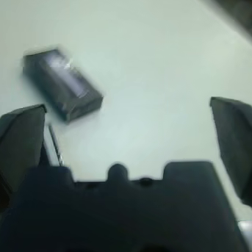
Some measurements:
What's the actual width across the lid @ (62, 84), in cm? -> 5.9
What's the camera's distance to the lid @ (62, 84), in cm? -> 28.1
